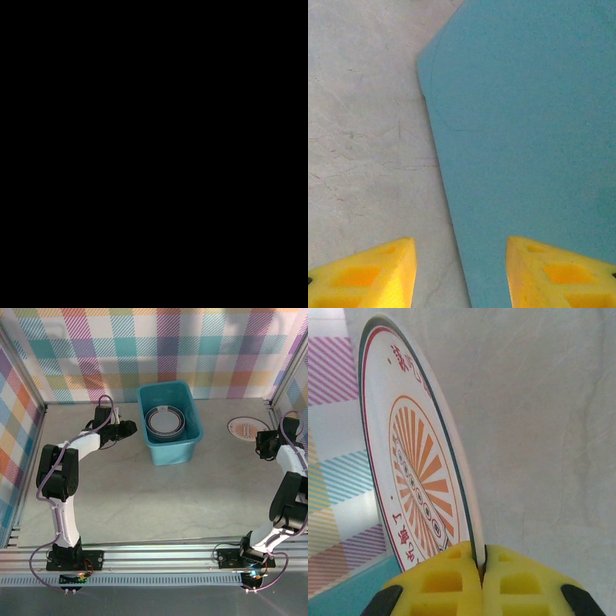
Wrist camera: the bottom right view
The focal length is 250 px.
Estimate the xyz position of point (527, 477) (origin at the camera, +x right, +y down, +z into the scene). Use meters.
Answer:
(0.056, 0.013, 0.214)

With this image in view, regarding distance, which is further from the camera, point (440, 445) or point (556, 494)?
point (556, 494)

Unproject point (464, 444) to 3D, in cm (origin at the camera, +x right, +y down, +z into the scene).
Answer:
(0.3, -1.7, 26.0)

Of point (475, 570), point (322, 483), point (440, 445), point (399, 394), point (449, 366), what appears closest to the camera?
point (475, 570)

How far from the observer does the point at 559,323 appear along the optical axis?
155 millimetres

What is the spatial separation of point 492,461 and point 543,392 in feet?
0.274

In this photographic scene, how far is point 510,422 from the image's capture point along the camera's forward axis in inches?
8.21

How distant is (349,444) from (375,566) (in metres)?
0.208

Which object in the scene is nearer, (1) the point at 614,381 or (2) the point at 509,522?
(1) the point at 614,381

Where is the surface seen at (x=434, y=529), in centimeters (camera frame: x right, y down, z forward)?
(-1.7, 4.3, 16.0)

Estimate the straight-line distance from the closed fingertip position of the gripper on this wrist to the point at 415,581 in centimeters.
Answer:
3.3

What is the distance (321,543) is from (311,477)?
13.5cm

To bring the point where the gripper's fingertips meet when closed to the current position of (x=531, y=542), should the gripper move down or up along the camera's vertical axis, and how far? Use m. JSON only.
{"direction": "down", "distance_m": 0.041}

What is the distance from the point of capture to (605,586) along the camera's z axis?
7.51 inches

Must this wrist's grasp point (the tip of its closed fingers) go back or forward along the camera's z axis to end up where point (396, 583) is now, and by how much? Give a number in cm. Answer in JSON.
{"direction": "back", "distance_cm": 2.7}

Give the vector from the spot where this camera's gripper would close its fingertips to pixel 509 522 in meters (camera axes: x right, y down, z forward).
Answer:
(0.041, 0.025, 0.156)

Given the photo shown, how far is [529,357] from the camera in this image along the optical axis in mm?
177

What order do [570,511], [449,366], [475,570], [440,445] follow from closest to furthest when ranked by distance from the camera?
[475,570]
[440,445]
[570,511]
[449,366]

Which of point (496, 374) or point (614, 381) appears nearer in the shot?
point (614, 381)

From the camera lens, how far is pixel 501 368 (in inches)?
7.79

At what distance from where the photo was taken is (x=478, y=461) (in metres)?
0.253

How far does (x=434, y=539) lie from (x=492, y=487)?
102 mm

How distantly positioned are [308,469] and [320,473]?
20mm

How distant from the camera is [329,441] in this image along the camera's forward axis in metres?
0.404

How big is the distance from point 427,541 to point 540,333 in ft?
0.527

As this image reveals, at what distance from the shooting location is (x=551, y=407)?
0.582ft

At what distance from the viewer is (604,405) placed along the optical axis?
151 mm
